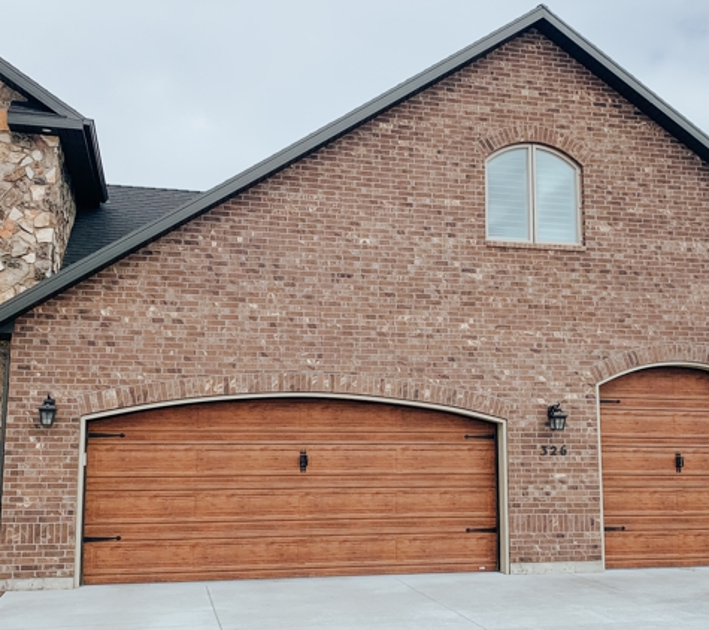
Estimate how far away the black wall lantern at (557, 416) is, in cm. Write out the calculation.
Opposite edges: (557, 403), (557, 430)
Physical size: about 35.7 cm
Size in the image = 430 - 403 = 27 px
Focal length: about 870 px
Distance = focal length * physical size / size in the image = 870 * 35.7 / 27 = 1150.3 cm
